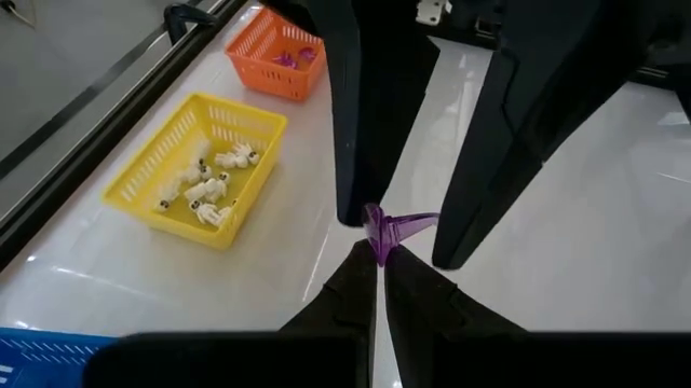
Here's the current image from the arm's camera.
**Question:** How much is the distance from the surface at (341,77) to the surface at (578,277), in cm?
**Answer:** Just about 35.8 cm.

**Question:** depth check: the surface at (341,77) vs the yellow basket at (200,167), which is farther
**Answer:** The yellow basket at (200,167) is deeper.

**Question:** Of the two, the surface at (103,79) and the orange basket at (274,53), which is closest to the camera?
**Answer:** Closer: the orange basket at (274,53)

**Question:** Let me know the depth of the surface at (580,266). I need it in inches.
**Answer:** 14.0 in from the camera.

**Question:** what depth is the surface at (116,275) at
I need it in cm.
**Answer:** About 31.3 cm from the camera.

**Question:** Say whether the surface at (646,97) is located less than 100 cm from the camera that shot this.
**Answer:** yes

